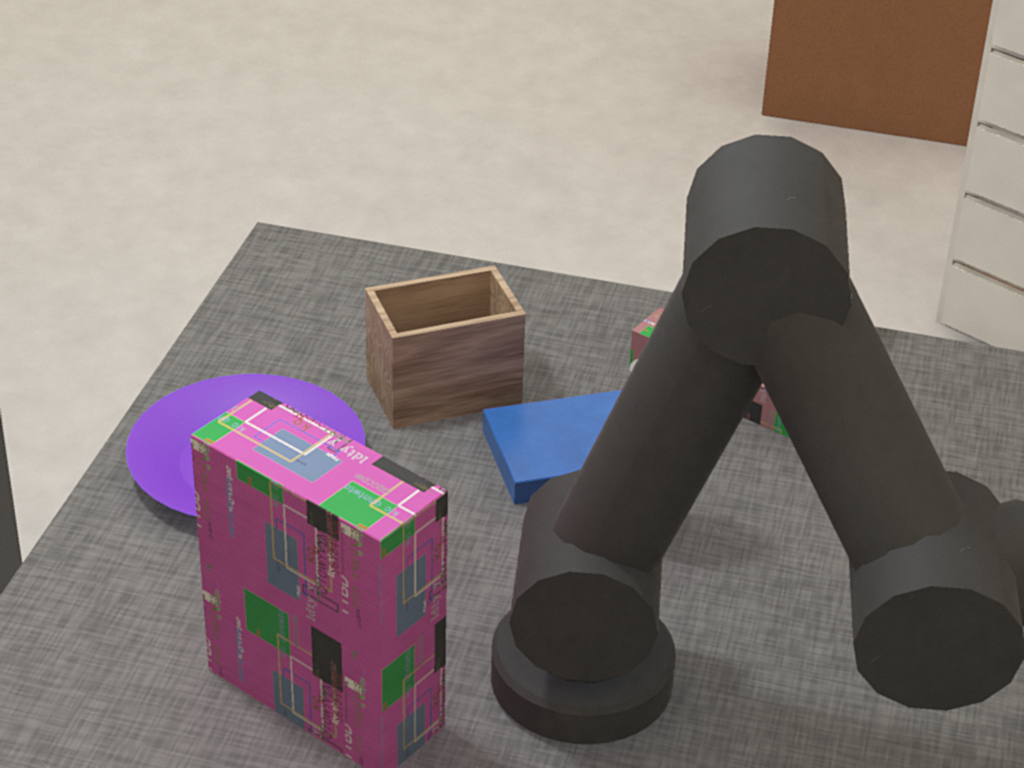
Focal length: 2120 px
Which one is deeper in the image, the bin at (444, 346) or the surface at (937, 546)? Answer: The bin at (444, 346)
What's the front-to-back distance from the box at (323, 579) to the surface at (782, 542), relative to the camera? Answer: 0.9 feet
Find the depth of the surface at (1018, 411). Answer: 5.7 feet
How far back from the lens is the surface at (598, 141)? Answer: 12.0 feet
